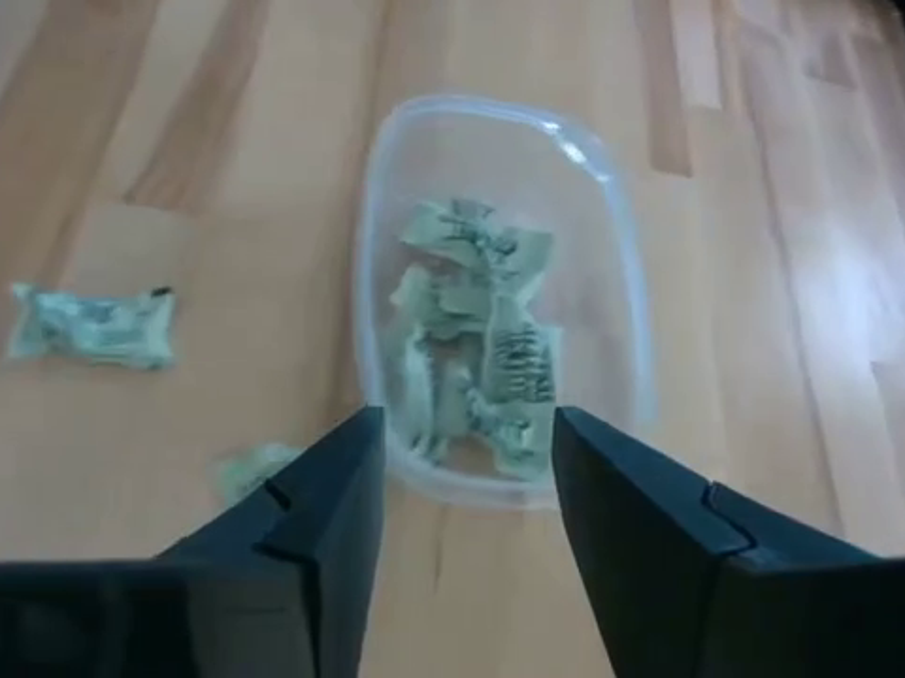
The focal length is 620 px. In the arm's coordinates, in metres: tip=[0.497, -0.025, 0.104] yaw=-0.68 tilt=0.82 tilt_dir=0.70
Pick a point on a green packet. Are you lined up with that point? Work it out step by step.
Green packet: pixel (91, 328)
Where the gripper would land, going straight down: (390, 529)
Gap right in the picture ≈ -0.104 m
Gap up in the picture ≈ 0.059 m
Picture right, in the arm's axes = (cos(yaw), sin(yaw)) = (cos(-0.68), sin(-0.68)) = (0.778, -0.629)
Picture up, in the arm's axes = (-sin(yaw), cos(yaw)) = (0.629, 0.778)
Move = gap right * picture right + gap up * picture up = -0.104 * (0.778, -0.629) + 0.059 * (0.629, 0.778) = (-0.044, 0.111) m
Goal = tip + move = (0.497, -0.025) + (-0.044, 0.111) = (0.453, 0.086) m
Distance to move = sqrt((-0.044)^2 + 0.111^2) = 0.119 m
Lined up (within 0.02 m)? 0.119 >= 0.02, so no
